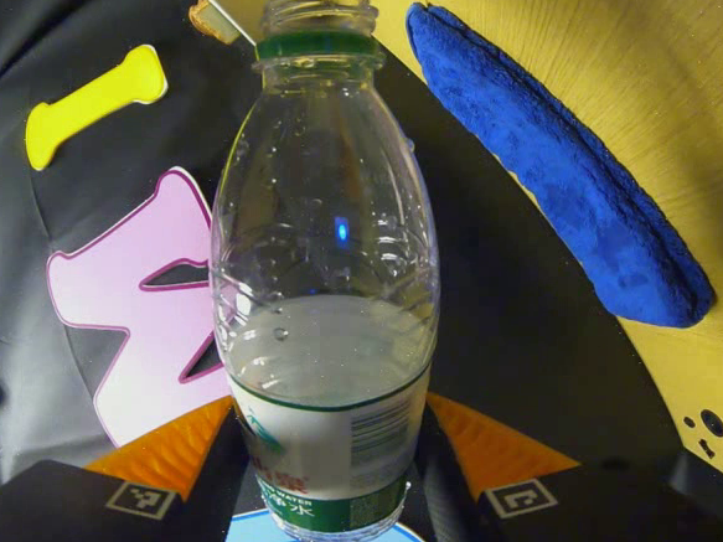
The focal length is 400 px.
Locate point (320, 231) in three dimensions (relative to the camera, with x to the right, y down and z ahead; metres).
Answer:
(-0.008, -0.009, 0.081)

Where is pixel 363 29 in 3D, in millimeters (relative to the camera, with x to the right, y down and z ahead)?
(2, -64, 78)

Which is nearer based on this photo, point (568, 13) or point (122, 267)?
point (568, 13)

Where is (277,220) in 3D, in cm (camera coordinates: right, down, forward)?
(-1.8, -1.2, 8.2)

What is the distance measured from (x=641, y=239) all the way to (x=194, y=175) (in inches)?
18.08

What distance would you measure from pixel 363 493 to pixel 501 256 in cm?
33.2

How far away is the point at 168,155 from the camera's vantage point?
43.5 cm

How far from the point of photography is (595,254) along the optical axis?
0.934 ft

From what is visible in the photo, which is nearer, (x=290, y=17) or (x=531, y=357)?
(x=290, y=17)

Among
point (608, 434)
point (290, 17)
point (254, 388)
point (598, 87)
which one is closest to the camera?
point (290, 17)

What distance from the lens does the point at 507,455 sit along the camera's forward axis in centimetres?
9.9

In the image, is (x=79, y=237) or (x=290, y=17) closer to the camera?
(x=290, y=17)

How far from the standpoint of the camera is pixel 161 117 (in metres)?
0.436

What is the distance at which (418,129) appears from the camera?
0.422 metres

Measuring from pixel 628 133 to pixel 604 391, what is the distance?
0.336 meters

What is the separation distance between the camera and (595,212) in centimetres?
23.5

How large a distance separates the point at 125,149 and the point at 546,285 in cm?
54.7

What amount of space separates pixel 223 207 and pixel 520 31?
0.208 meters

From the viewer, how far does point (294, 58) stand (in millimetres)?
75

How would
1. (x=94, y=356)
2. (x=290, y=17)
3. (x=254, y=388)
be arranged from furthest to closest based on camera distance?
(x=94, y=356), (x=254, y=388), (x=290, y=17)

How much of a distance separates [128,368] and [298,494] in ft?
1.263

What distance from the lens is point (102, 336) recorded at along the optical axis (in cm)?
40.9

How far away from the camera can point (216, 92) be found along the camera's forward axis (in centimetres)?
43.3
